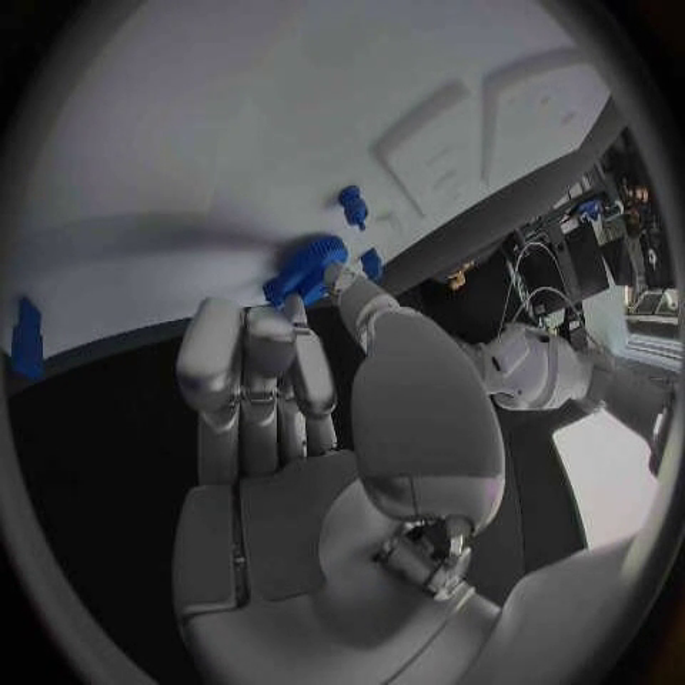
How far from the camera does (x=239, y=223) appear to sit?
87 millimetres

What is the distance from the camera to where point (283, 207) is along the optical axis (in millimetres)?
93

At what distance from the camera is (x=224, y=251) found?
0.100 m

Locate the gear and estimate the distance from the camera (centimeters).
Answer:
[303, 266], 14.3 centimeters

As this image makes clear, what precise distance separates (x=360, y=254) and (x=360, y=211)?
10.5 centimetres

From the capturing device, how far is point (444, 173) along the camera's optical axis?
0.103m

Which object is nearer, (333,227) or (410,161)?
(410,161)

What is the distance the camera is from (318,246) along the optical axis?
0.138 m

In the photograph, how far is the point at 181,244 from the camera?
0.075 m

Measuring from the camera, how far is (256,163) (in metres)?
0.061

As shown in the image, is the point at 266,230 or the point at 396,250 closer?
the point at 266,230

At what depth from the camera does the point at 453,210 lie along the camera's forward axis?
16.9 centimetres

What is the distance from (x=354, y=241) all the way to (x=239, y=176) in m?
0.122

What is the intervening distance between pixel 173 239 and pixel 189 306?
7.3 centimetres

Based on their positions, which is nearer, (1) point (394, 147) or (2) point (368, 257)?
(1) point (394, 147)

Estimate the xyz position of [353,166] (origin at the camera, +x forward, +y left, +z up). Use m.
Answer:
(0.083, -0.009, 0.073)

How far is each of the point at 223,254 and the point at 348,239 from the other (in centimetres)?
10.3

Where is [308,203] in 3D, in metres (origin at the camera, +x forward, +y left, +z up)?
(0.098, 0.016, 0.063)
